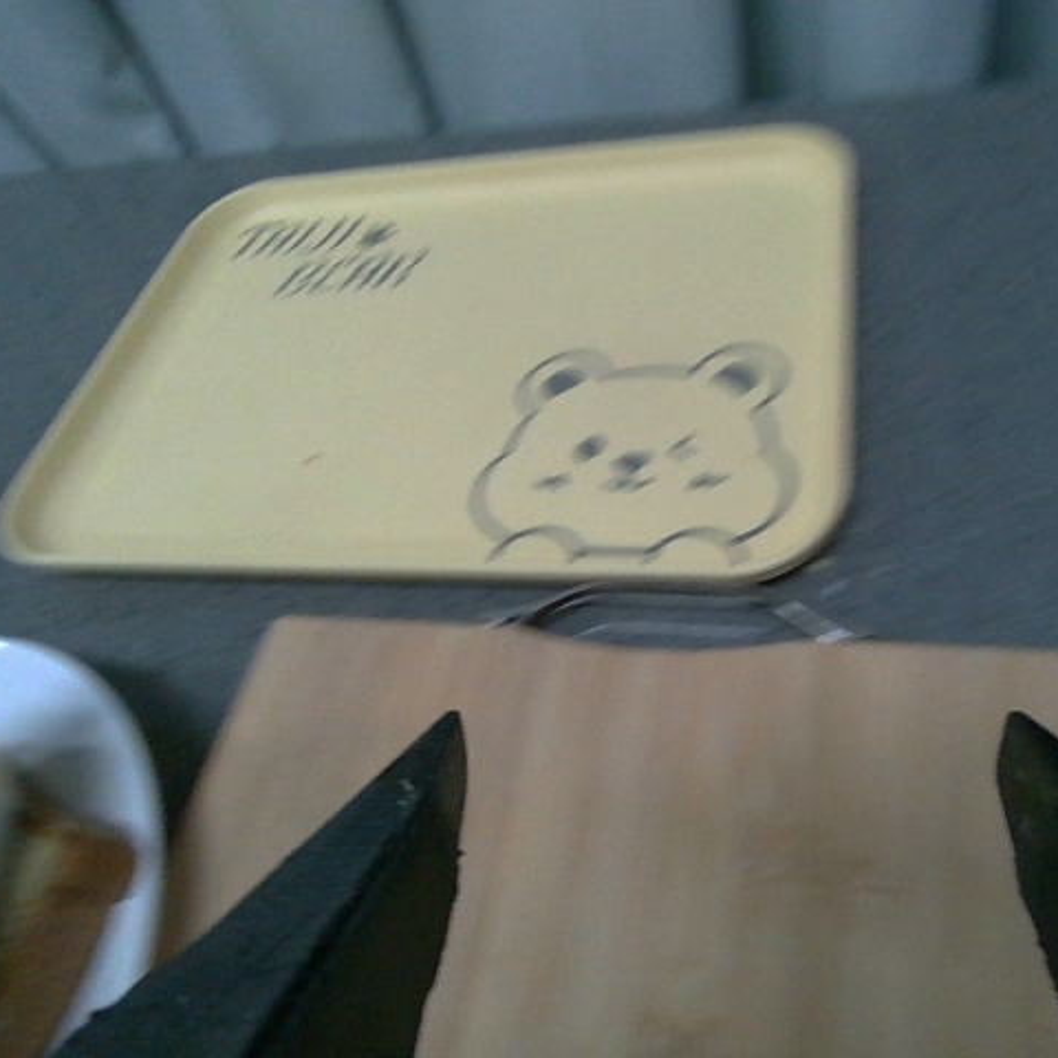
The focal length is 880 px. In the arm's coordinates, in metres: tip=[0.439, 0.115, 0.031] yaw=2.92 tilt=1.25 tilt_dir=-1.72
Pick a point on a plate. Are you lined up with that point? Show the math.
Plate: pixel (29, 704)
Where the gripper would land if it went straight down: (788, 988)
Error right in the picture ≈ -0.208 m
Error up in the picture ≈ 0.078 m
Picture right, in the arm's axes = (cos(yaw), sin(yaw)) = (cos(2.92), sin(2.92)) = (-0.976, 0.220)
Picture up, in the arm's axes = (-sin(yaw), cos(yaw)) = (-0.220, -0.976)
Move = error right × picture right + error up × picture up = -0.208 × (-0.976, 0.220) + 0.078 × (-0.220, -0.976) = (0.186, -0.122) m
Target = tip + move = (0.439, 0.115) + (0.186, -0.122) = (0.625, -0.007) m
Length of the move = √(0.186² + (-0.122)²) = 0.222 m
Lined up (within 0.02 m)? 0.222 ≥ 0.02, so no
